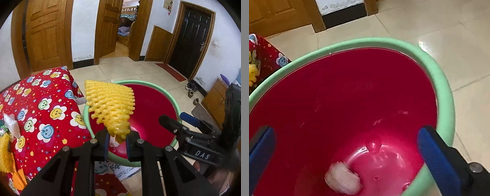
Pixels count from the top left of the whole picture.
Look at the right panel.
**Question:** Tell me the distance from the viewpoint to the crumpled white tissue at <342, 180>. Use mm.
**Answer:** 326 mm.

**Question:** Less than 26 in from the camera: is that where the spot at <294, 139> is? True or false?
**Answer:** True.

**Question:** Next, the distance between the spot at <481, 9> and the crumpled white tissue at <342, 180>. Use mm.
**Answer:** 1585 mm.

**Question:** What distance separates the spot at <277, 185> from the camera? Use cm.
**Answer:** 23.6 cm.

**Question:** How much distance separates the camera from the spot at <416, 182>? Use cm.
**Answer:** 12.1 cm.

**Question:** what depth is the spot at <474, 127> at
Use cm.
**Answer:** 70.0 cm.

